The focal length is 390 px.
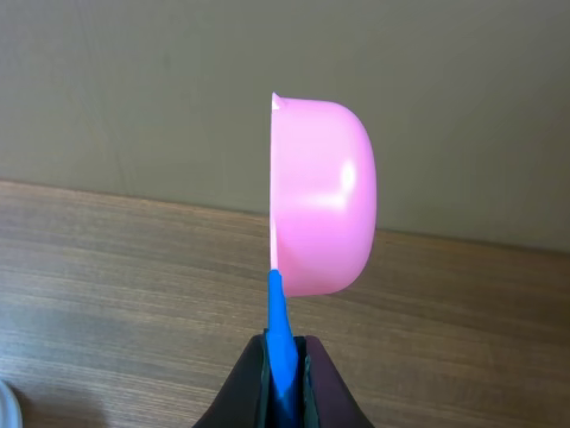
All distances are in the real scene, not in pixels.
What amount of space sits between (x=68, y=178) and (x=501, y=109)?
0.535 m

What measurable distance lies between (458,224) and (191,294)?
0.350 meters

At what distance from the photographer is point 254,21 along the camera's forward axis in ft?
1.158

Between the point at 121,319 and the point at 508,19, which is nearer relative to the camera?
the point at 508,19

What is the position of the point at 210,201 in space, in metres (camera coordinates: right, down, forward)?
(-0.100, -0.017, 0.523)

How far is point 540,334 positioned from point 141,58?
0.527 metres

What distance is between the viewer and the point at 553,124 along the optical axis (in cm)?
39.2

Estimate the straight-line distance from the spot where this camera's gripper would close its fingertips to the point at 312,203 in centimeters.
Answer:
4.1

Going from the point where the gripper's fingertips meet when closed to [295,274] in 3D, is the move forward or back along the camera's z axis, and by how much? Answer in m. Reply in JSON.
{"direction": "forward", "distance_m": 0.021}

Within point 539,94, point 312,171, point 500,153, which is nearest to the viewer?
point 312,171

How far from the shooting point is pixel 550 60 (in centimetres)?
34.9

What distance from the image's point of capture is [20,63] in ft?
1.339

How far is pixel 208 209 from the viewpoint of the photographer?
0.524 meters

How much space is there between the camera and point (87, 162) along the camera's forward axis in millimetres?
497

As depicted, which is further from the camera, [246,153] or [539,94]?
[246,153]

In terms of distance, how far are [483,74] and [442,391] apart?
312mm

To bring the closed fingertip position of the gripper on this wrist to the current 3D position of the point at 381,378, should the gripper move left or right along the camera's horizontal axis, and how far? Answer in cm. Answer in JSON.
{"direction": "right", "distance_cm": 9.7}

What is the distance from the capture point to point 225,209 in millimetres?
527

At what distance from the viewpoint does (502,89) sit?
1.223 ft

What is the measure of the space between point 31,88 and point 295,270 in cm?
45.2

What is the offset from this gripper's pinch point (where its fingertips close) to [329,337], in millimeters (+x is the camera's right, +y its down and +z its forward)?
(47, 96, 315)

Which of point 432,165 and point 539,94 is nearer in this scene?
point 539,94

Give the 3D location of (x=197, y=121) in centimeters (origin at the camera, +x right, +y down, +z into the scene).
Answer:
(-9.9, -10.4, 43.6)

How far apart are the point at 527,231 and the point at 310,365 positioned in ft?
1.743

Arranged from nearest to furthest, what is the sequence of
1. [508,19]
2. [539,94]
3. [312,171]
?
[312,171] < [508,19] < [539,94]

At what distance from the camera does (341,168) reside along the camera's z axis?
0.362ft

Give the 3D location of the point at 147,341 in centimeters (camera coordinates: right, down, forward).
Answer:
(-13.9, 13.0, 39.1)
